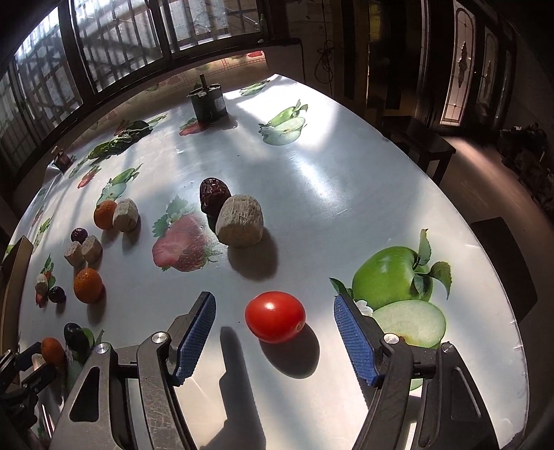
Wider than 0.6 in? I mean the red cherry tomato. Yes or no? yes
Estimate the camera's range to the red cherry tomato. Approximately 3.9 in.
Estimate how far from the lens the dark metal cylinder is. Approximately 11.4 in.
